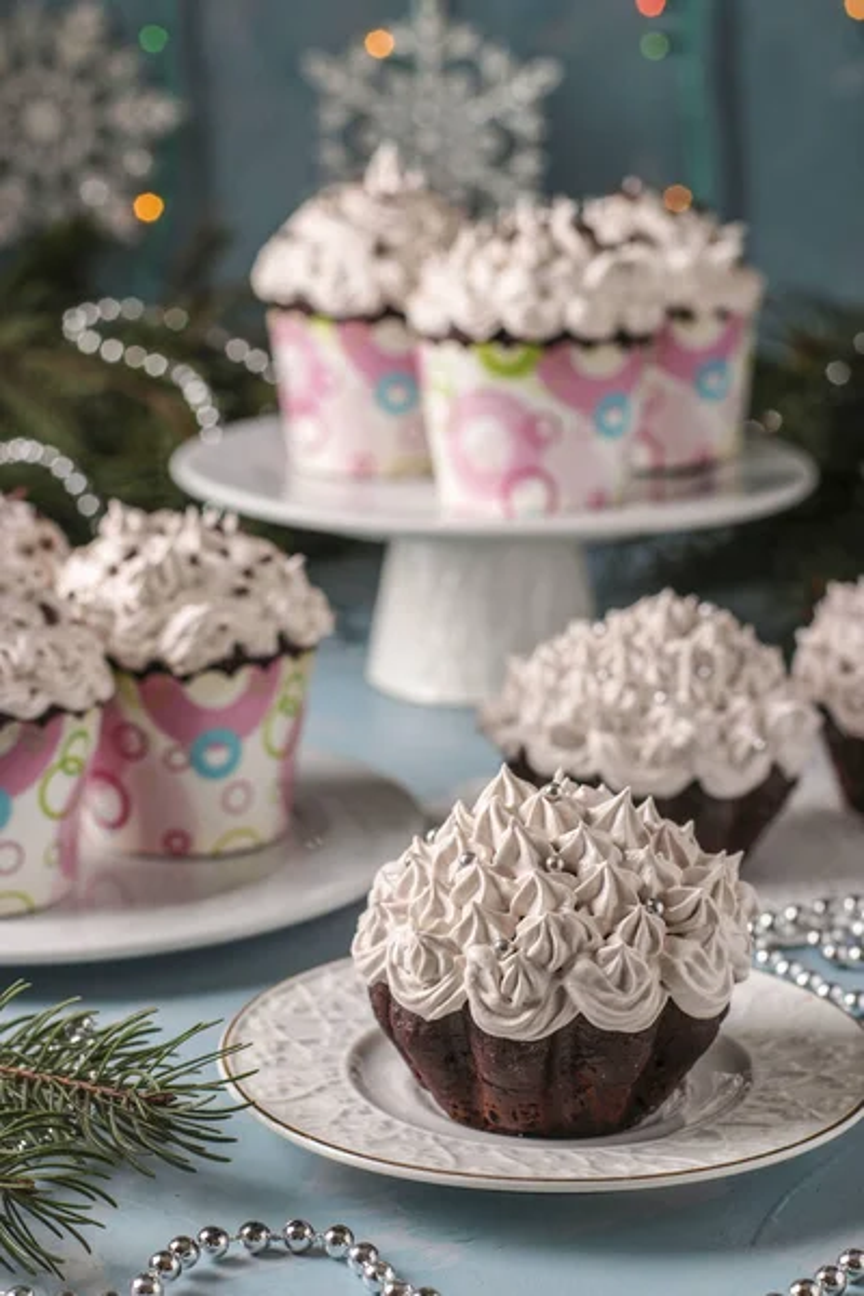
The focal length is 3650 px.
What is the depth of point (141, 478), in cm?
125.2
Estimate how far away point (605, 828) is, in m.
0.803
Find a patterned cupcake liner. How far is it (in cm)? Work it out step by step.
Position in the image: (199, 759)
Opposite edges: (89, 826), (307, 685)
Span in pixels = √((307 − 89)² + (826 − 685)²) = 260 px
Physical span ≈ 6.9 cm
Distance = focal length × physical span ÷ span in pixels = 3650 × 6.9 ÷ 260 = 96.9 cm
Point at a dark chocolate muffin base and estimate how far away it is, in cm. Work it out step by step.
Position in the image: (547, 1070)
Opposite edges: (400, 1053), (685, 1074)
Span in pixels = √((685 − 400)² + (1074 − 1053)²) = 286 px
Physical span ≈ 6.2 cm
Distance = focal length × physical span ÷ span in pixels = 3650 × 6.2 ÷ 286 = 79.1 cm
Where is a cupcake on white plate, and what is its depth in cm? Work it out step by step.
Position in the image: (197, 679)
Opposite edges: (189, 510), (201, 852)
Span in pixels = √((201 − 189)² + (852 − 510)²) = 342 px
Physical span ≈ 9.0 cm
Distance = focal length × physical span ÷ span in pixels = 3650 × 9.0 ÷ 342 = 96.1 cm
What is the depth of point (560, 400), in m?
1.101
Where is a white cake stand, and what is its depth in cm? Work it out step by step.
Position in the image: (465, 556)
Opposite edges: (171, 474), (798, 500)
Span in pixels = √((798 − 171)² + (500 − 474)²) = 628 px
Physical span ≈ 19.8 cm
Distance = focal length × physical span ÷ span in pixels = 3650 × 19.8 ÷ 628 = 115.1 cm
